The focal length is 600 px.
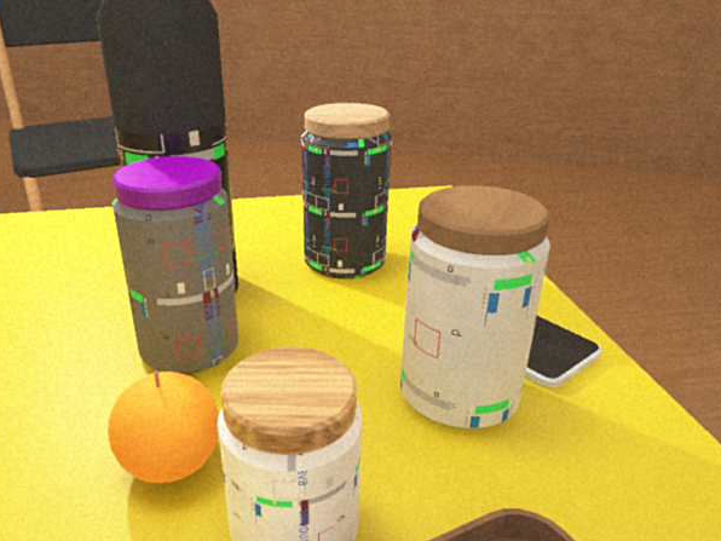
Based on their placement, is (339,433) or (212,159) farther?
(212,159)

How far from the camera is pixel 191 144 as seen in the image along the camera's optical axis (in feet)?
1.45

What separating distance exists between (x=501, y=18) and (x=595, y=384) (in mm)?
2555

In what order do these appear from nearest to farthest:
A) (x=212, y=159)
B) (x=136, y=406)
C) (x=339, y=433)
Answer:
(x=339, y=433)
(x=136, y=406)
(x=212, y=159)

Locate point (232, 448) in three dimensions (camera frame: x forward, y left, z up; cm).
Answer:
(26.0, 5.7, -7.9)

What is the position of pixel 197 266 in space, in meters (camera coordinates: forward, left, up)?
(0.388, 0.108, 0.002)

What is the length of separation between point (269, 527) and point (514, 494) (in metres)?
0.15

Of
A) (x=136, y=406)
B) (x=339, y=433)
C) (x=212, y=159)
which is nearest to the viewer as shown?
(x=339, y=433)

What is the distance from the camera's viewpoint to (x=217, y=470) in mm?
349

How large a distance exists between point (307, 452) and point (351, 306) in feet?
0.89

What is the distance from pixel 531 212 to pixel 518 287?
0.04 m

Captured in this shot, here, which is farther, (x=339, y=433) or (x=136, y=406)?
(x=136, y=406)

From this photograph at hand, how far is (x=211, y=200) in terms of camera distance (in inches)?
15.18

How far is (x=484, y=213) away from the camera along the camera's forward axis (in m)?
0.35

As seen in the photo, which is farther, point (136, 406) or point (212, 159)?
point (212, 159)

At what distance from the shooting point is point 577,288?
1.82m

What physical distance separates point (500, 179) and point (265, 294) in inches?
90.16

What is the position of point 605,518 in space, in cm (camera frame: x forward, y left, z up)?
(33.4, -13.1, -13.4)

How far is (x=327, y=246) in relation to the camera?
0.54 metres

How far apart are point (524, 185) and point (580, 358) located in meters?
2.27

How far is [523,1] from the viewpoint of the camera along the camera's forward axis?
261.3 centimetres

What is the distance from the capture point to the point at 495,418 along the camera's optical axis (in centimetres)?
38.4

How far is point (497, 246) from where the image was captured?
32.7cm
